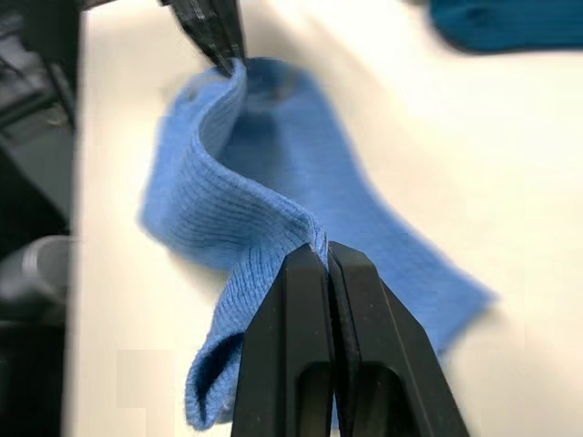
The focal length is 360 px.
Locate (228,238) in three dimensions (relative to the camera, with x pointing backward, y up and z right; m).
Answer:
(-0.134, -0.007, -0.023)

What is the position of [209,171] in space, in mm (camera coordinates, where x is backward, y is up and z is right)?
(-121, 16, -27)

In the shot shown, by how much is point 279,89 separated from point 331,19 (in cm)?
8.2

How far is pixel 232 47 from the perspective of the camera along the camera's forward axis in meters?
0.177

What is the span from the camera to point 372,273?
0.073m

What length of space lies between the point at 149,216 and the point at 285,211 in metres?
0.082

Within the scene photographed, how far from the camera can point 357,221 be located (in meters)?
0.156

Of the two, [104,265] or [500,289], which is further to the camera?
[104,265]

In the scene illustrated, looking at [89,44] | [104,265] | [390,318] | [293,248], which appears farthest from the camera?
[89,44]

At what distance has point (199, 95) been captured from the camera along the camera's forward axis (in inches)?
7.49

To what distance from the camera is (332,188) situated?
17.0 cm

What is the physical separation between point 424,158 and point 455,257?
54 millimetres

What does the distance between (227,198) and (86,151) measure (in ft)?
0.564

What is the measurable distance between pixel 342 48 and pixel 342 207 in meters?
0.128

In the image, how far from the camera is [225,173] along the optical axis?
0.118 meters

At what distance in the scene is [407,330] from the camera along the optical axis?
64mm

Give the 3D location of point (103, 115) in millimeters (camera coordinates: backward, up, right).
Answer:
(-258, 76, -136)

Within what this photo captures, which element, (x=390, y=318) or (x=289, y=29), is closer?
(x=390, y=318)

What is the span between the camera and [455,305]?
130 mm

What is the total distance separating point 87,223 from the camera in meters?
0.202

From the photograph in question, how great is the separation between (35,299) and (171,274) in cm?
22.5

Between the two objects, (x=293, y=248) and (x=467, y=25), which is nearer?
(x=293, y=248)

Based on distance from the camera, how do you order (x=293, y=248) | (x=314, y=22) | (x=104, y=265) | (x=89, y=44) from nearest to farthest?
(x=293, y=248), (x=104, y=265), (x=314, y=22), (x=89, y=44)
